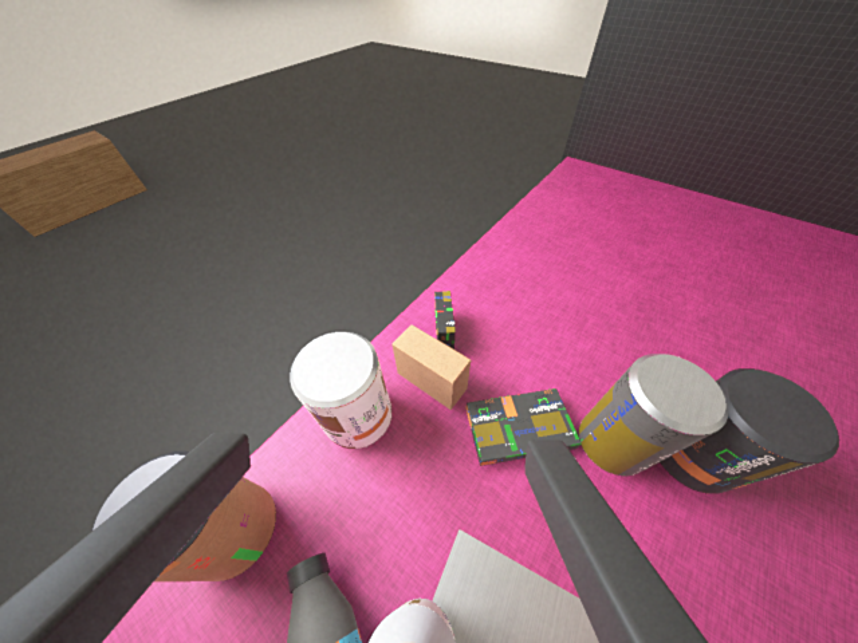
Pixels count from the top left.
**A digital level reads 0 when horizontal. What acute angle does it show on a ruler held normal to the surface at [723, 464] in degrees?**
0

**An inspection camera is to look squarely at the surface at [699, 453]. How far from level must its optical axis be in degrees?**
0

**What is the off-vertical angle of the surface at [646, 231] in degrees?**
90

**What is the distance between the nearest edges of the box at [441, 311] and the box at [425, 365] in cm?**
1.8

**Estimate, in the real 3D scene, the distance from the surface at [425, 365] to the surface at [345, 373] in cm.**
8.7

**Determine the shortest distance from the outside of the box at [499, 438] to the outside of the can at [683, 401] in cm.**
0.5

